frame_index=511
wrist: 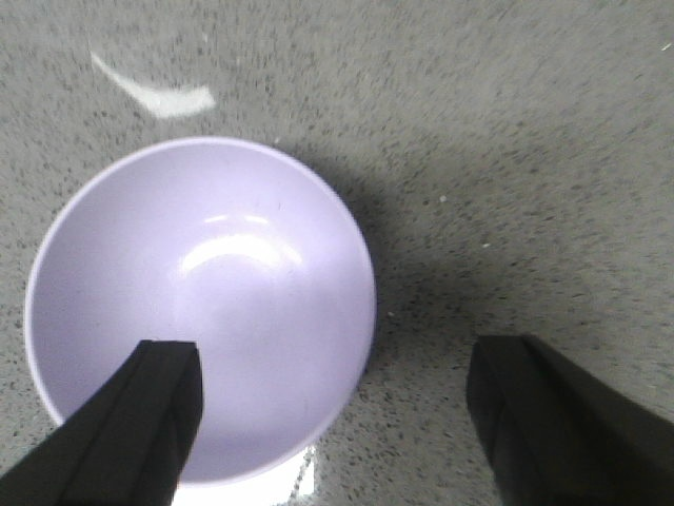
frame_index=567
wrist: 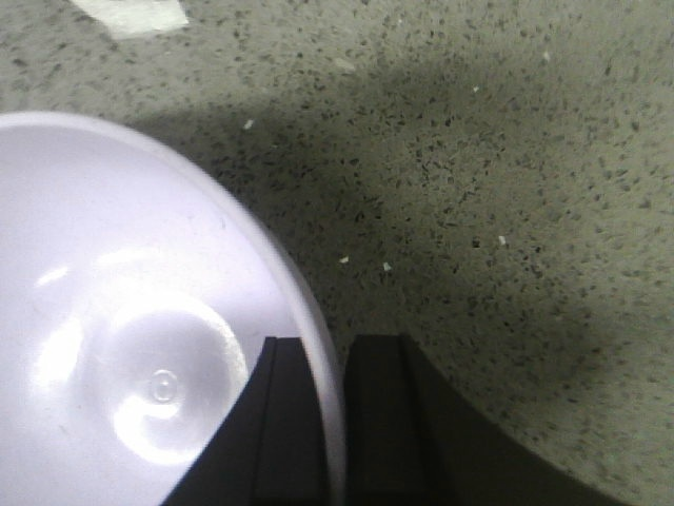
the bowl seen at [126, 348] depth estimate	16 centimeters.
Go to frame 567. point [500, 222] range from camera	18 centimeters.
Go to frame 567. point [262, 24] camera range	18 centimeters.
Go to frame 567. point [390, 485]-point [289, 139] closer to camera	Point [390, 485].
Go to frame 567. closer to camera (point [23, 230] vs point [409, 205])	Point [23, 230].
